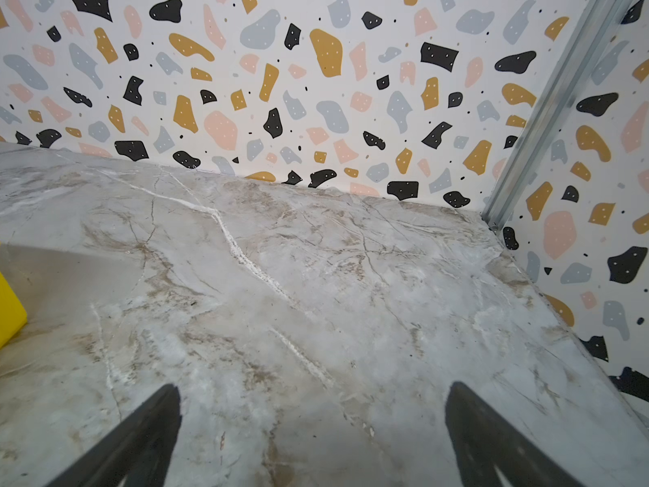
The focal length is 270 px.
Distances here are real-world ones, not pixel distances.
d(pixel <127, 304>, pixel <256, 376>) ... 135 millimeters
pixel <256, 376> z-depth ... 208 millimeters
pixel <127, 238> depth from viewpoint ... 303 millimeters
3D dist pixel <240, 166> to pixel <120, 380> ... 378 millimeters
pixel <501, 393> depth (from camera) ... 228 millimeters
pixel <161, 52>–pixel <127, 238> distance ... 285 millimeters
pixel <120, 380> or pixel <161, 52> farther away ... pixel <161, 52>
